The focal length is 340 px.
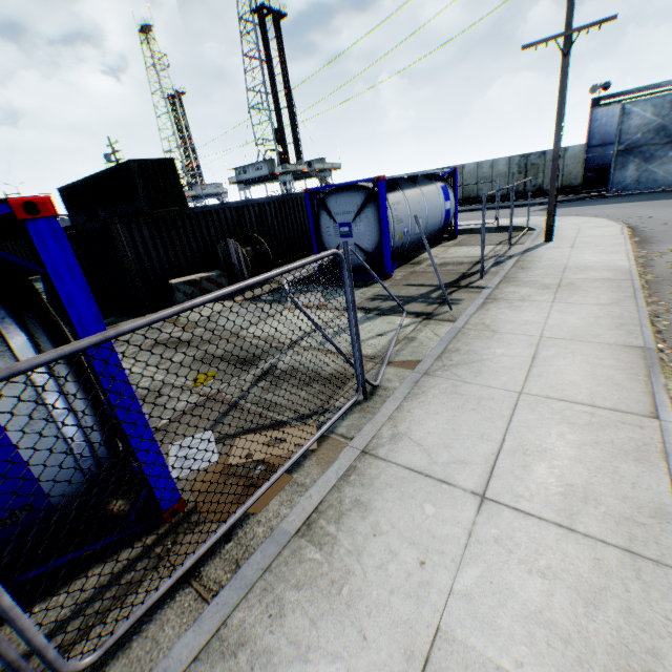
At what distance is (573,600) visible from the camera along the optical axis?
7.52 ft

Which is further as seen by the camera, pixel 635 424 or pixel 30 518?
pixel 635 424

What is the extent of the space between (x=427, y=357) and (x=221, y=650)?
14.7ft

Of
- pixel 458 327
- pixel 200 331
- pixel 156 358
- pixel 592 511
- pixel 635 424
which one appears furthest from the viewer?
pixel 200 331

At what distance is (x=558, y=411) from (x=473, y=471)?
1506 mm

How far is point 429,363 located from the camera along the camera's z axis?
18.0 ft

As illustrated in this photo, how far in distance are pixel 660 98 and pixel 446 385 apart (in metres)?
29.5

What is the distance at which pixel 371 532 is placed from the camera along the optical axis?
2947 millimetres

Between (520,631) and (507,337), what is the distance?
4.58 meters

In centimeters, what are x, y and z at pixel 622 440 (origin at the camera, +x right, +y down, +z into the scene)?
(297, 108, 349)

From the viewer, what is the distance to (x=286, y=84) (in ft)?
155

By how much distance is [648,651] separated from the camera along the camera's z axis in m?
2.01

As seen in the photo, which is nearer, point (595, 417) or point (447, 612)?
point (447, 612)

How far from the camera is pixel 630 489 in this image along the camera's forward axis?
2.97 m

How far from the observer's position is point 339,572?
2.68 metres

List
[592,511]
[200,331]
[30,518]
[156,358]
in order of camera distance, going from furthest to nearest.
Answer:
[200,331] > [156,358] > [592,511] > [30,518]

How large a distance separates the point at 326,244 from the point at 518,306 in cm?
680

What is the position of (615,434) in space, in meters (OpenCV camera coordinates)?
(2.98, 1.04, 3.57)

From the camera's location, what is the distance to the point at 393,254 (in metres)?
11.3

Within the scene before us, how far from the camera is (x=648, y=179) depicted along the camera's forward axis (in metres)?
22.9

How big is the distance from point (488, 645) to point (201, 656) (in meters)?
1.92

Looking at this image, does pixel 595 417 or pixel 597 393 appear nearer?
pixel 595 417

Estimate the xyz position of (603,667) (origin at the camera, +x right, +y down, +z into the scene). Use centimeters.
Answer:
(157, 195, 198)
